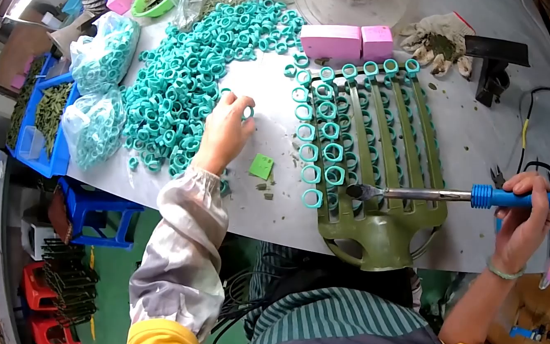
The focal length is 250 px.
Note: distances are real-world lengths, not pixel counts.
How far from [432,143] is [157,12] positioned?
0.816m

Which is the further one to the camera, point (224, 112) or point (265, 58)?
point (265, 58)

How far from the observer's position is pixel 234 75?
1.693 ft

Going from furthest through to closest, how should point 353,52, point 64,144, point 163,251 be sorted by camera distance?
point 64,144 → point 353,52 → point 163,251

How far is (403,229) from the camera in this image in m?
0.323

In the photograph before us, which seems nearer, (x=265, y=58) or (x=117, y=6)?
(x=265, y=58)

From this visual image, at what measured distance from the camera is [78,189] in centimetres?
101.8

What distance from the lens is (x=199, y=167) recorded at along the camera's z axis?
0.350 m

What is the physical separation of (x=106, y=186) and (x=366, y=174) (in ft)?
2.058

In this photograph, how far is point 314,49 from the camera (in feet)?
1.437

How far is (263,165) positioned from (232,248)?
2.673ft

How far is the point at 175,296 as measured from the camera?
0.905 ft

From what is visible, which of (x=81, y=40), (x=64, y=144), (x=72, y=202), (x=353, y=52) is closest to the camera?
(x=353, y=52)

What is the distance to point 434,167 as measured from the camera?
0.335 m

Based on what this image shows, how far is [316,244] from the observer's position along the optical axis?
0.401 meters

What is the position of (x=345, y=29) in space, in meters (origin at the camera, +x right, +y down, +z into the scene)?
(0.125, -0.252, 0.386)

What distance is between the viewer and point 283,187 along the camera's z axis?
0.440 m

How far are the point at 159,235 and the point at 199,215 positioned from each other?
6.5 cm

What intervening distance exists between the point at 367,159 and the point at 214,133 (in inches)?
9.15

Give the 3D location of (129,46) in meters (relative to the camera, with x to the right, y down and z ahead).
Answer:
(-0.397, -0.341, 0.547)

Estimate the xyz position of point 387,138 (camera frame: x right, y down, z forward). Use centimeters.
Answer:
(17.5, -5.2, 36.6)

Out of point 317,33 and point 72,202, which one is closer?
point 317,33

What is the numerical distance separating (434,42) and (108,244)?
1794 mm
